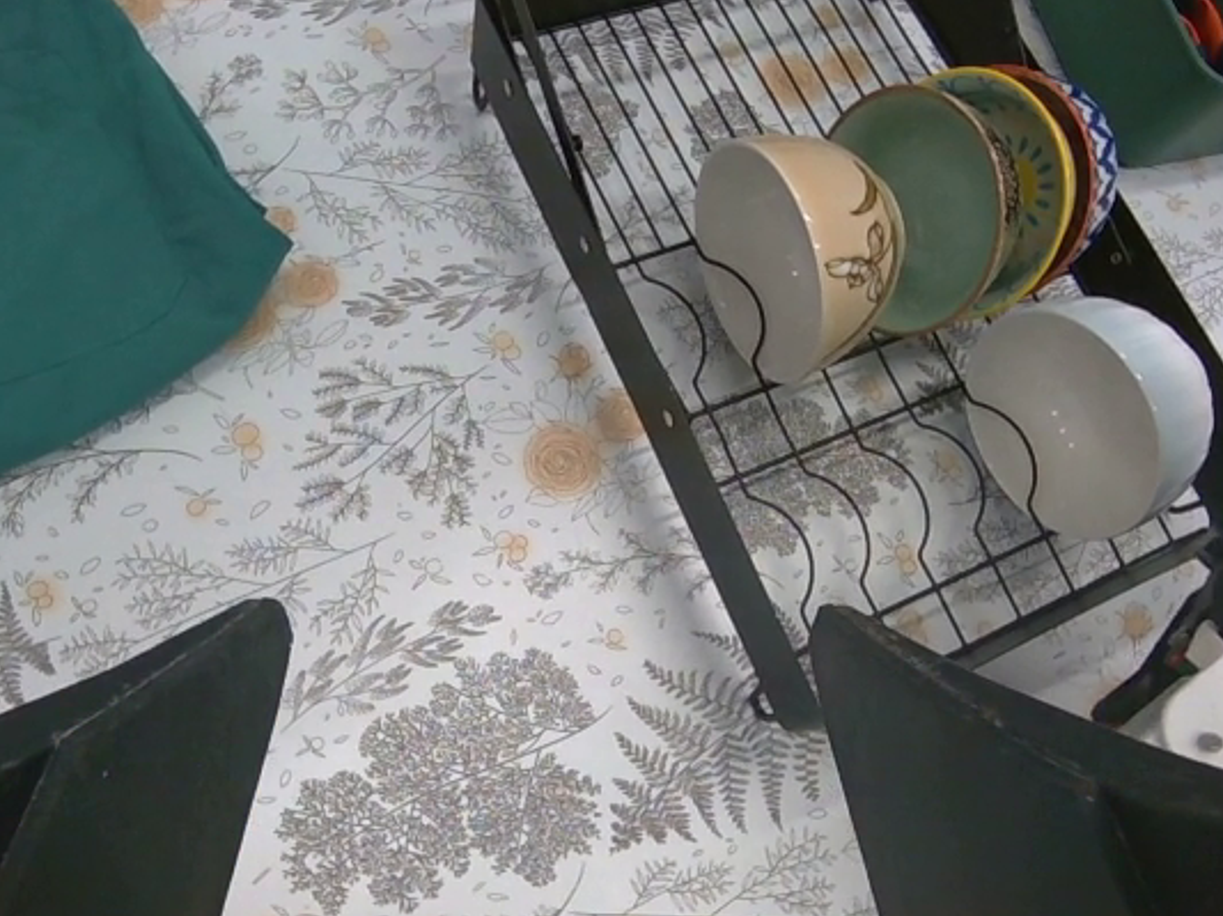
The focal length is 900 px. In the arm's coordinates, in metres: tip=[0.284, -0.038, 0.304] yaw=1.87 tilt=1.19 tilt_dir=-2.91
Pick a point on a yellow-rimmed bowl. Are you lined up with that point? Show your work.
Yellow-rimmed bowl: at (1003, 104)
Going straight down, the gripper lands at: (459, 735)
Offset right in the picture ≈ 0.237 m
Offset up in the picture ≈ 0.280 m
Picture right, in the arm's axes = (cos(yaw), sin(yaw)) = (cos(1.87), sin(1.87)) = (-0.295, 0.956)
Picture up, in the arm's axes = (-sin(yaw), cos(yaw)) = (-0.956, -0.295)
Move = offset right * picture right + offset up * picture up = 0.237 * (-0.295, 0.956) + 0.280 * (-0.956, -0.295) = (-0.338, 0.144) m
New position = tip + move = (0.284, -0.038) + (-0.338, 0.144) = (-0.054, 0.106) m
Distance to move = sqrt((-0.338)^2 + 0.144^2) = 0.367 m
Lined up (within 0.02 m)? 0.367 >= 0.02, so no
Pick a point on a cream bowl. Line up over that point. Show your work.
Cream bowl: at (799, 230)
Going straight down, the gripper lands at: (459, 735)
Offset right in the picture ≈ 0.128 m
Offset up in the picture ≈ 0.199 m
Picture right, in the arm's axes = (cos(yaw), sin(yaw)) = (cos(1.87), sin(1.87)) = (-0.295, 0.956)
Picture up, in the arm's axes = (-sin(yaw), cos(yaw)) = (-0.956, -0.295)
Move = offset right * picture right + offset up * picture up = 0.128 * (-0.295, 0.956) + 0.199 * (-0.956, -0.295) = (-0.228, 0.064) m
New position = tip + move = (0.284, -0.038) + (-0.228, 0.064) = (0.056, 0.026) m
Distance to move = sqrt((-0.228)^2 + 0.064^2) = 0.237 m
Lined up already (within 0.02 m)? 0.237 >= 0.02, so no
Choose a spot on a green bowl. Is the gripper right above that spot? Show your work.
Green bowl: at (923, 143)
Going straight down, the gripper lands at: (459, 735)
Offset right in the picture ≈ 0.202 m
Offset up in the picture ≈ 0.263 m
Picture right, in the arm's axes = (cos(yaw), sin(yaw)) = (cos(1.87), sin(1.87)) = (-0.295, 0.956)
Picture up, in the arm's axes = (-sin(yaw), cos(yaw)) = (-0.956, -0.295)
Move = offset right * picture right + offset up * picture up = 0.202 * (-0.295, 0.956) + 0.263 * (-0.956, -0.295) = (-0.311, 0.116) m
New position = tip + move = (0.284, -0.038) + (-0.311, 0.116) = (-0.027, 0.078) m
Distance to move = sqrt((-0.311)^2 + 0.116^2) = 0.332 m
Lined up (within 0.02 m)? 0.332 >= 0.02, so no
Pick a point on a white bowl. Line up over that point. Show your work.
White bowl: at (1107, 391)
Going straight down, the gripper lands at: (459, 735)
Offset right in the picture ≈ 0.272 m
Offset up in the picture ≈ 0.141 m
Picture right, in the arm's axes = (cos(yaw), sin(yaw)) = (cos(1.87), sin(1.87)) = (-0.295, 0.956)
Picture up, in the arm's axes = (-sin(yaw), cos(yaw)) = (-0.956, -0.295)
Move = offset right * picture right + offset up * picture up = 0.272 * (-0.295, 0.956) + 0.141 * (-0.956, -0.295) = (-0.215, 0.218) m
New position = tip + move = (0.284, -0.038) + (-0.215, 0.218) = (0.069, 0.180) m
Distance to move = sqrt((-0.215)^2 + 0.218^2) = 0.306 m
Lined up already (within 0.02 m)? 0.306 >= 0.02, so no
